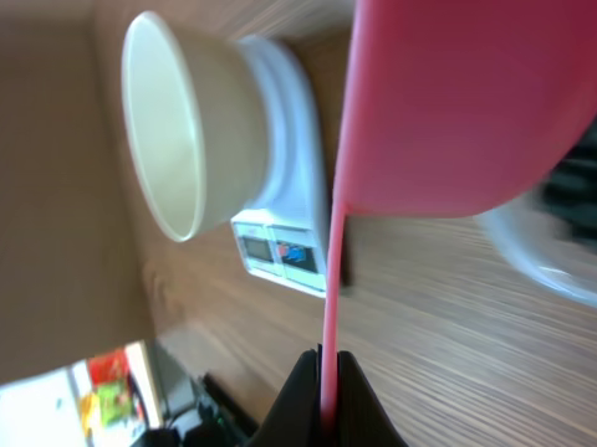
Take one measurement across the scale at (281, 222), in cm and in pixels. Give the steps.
True size ≈ 20.7 cm
Edge pixels: (278, 281), (287, 49)
Size in the image = sqrt((287 - 278)^2 + (281 - 49)^2) = 232 px
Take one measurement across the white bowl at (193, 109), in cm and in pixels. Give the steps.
True size ≈ 13.4 cm
Edge pixels: (176, 27), (216, 225)
Size in the image = sqrt((216 - 176)^2 + (225 - 27)^2) = 202 px
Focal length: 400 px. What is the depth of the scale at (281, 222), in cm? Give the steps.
Depth = focal length * true size / size in the image = 400 * 20.7 / 232 = 35.7 cm
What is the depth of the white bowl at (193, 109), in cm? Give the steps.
Depth = focal length * true size / size in the image = 400 * 13.4 / 202 = 26.5 cm
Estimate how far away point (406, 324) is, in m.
0.287
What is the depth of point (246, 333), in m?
0.538
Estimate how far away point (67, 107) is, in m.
0.891
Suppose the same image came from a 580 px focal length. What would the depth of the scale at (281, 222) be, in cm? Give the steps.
Depth = focal length * true size / size in the image = 580 * 20.7 / 232 = 51.8 cm
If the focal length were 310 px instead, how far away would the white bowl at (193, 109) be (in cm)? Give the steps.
Depth = focal length * true size / size in the image = 310 * 13.4 / 202 = 20.6 cm
